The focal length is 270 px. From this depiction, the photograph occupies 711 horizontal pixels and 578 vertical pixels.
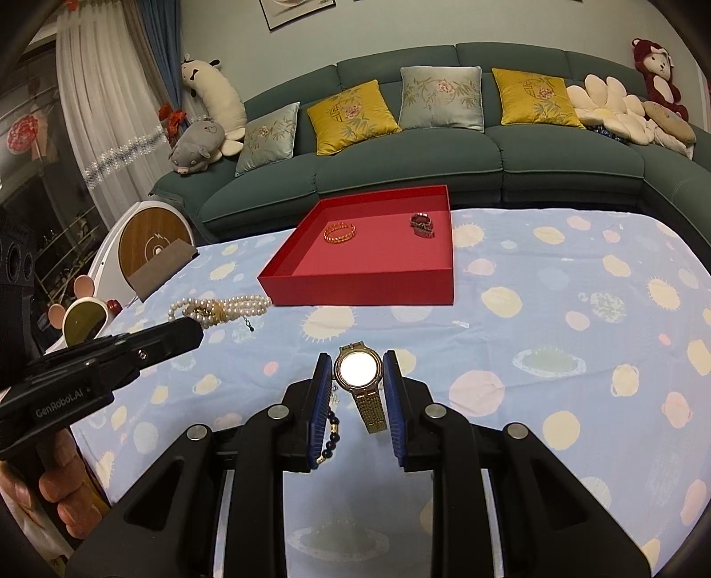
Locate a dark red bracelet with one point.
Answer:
(422,225)

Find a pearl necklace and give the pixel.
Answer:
(222, 308)

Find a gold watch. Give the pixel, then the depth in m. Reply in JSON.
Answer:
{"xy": [361, 378], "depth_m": 0.113}

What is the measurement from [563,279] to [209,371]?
450 mm

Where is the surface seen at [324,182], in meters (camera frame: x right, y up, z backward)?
(-0.122, 0.409, -0.999)

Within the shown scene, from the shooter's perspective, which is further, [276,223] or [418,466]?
[276,223]

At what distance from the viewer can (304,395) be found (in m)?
0.088

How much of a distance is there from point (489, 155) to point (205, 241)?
1.469 m

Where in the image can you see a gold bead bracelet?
[339, 232]

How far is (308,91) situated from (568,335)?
1.744 meters

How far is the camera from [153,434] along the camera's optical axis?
0.232 meters

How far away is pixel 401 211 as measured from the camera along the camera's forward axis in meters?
0.476

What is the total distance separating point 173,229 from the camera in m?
1.142

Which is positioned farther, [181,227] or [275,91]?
[275,91]

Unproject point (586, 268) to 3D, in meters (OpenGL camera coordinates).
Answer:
(0.296, 0.026, -0.257)

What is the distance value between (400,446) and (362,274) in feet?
0.744

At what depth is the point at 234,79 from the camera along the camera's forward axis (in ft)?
4.658

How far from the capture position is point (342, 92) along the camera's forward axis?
1207 millimetres

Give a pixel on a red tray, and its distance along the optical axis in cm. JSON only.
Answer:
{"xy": [356, 291], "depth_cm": 30.8}

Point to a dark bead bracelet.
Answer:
(333, 439)

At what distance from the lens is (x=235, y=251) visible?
21.89 inches

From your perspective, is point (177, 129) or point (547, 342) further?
point (177, 129)

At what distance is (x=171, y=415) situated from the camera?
0.831 feet
